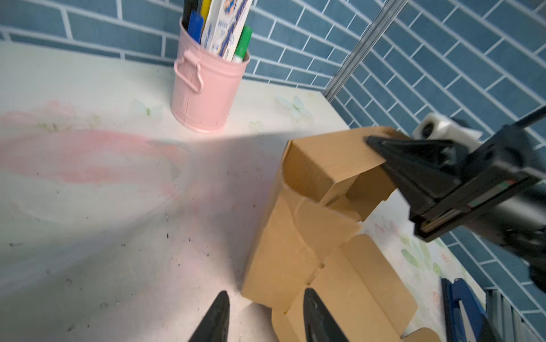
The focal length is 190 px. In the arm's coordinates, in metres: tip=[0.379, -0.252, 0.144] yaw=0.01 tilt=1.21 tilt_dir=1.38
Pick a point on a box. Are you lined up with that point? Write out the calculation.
Box: pixel (332, 182)
Going straight down, the gripper lands at: (199, 328)
Gap right in the image ≈ 0.043 m
Gap up in the image ≈ 0.068 m
Image right, in the arm's axes = (cos(yaw), sin(yaw)) = (cos(0.01), sin(0.01)) = (1.000, 0.010)
Image up, in the arm's axes = (-sin(yaw), cos(yaw)) = (-0.010, 1.000)
Move = gap right × image right + gap up × image up = 0.043 × (1.000, 0.010) + 0.068 × (-0.010, 1.000) = (0.042, 0.068) m
Goal = tip + move = (0.379, -0.252) + (0.042, 0.068) = (0.421, -0.184) m
Distance to move = √(0.042² + 0.068²) = 0.080 m
Lined up (within 0.02 m)? 0.080 ≥ 0.02, so no
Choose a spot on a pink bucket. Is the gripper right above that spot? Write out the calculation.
Pink bucket: pixel (207, 79)
Going straight down, the gripper lands at: (199, 328)
Gap right in the image ≈ -0.064 m (measured in the arm's xy plane; from this camera angle, the point appears right of the landing spot)
Gap up in the image ≈ 0.248 m
Image right, in the arm's axes = (cos(yaw), sin(yaw)) = (cos(0.01), sin(0.01)) = (1.000, 0.010)
Image up, in the arm's axes = (-sin(yaw), cos(yaw)) = (-0.010, 1.000)
Move = gap right × image right + gap up × image up = -0.064 × (1.000, 0.010) + 0.248 × (-0.010, 1.000) = (-0.066, 0.247) m
Goal = tip + move = (0.379, -0.252) + (-0.066, 0.247) = (0.313, -0.005) m
Distance to move = √((-0.066)² + 0.247²) = 0.256 m
Lined up (within 0.02 m)? 0.256 ≥ 0.02, so no
